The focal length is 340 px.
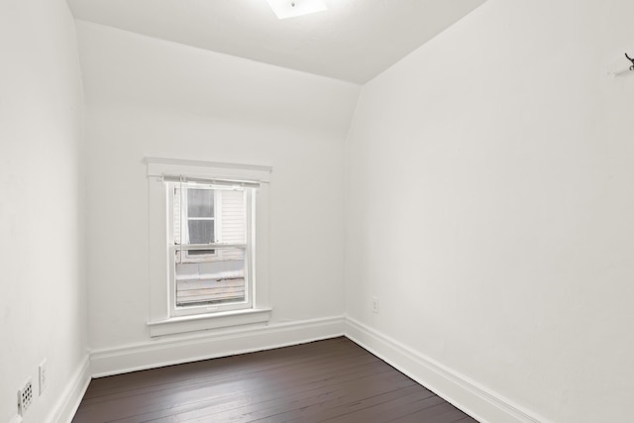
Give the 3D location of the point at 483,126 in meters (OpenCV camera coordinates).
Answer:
(1.02, -0.52, 2.06)

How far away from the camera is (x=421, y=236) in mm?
2547

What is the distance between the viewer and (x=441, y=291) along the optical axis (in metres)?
2.36

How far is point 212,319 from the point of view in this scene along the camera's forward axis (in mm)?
2926

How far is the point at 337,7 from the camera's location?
2078 millimetres

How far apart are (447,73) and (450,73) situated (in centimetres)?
3

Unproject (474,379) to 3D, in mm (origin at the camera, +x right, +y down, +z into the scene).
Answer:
(978, 1049, 2096)

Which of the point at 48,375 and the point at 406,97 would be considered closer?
the point at 48,375

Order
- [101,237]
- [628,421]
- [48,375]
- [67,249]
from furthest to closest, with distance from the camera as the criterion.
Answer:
[101,237]
[67,249]
[48,375]
[628,421]

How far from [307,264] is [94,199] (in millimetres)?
1898

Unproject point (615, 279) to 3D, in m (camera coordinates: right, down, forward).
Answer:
(1.30, 0.30, 1.46)

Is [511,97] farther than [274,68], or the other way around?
[274,68]

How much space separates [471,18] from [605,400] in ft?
7.16

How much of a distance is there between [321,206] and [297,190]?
0.30m

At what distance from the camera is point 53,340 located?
182 cm

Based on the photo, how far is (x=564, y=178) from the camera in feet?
5.41

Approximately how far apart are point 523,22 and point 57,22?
2.60 m

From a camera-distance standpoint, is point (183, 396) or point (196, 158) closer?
point (183, 396)

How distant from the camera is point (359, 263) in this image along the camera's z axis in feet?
10.9

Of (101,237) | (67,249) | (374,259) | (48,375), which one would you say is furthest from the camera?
(374,259)

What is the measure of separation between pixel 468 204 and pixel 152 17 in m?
2.38

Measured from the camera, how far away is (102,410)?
2107mm

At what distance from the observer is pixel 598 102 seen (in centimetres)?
152
